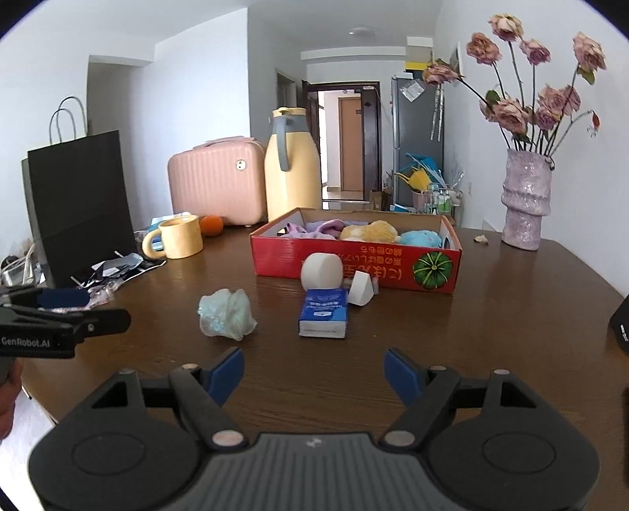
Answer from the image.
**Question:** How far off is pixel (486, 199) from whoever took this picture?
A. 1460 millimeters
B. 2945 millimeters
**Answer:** A. 1460 millimeters

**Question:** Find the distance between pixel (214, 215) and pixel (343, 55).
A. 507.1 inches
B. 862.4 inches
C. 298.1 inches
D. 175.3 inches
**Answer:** D. 175.3 inches

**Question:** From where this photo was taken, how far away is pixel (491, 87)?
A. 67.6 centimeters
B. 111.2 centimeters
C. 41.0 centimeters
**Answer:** B. 111.2 centimeters

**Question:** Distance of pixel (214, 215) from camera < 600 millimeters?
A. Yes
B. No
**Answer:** B. No

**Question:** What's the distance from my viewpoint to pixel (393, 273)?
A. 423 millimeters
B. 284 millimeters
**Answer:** A. 423 millimeters

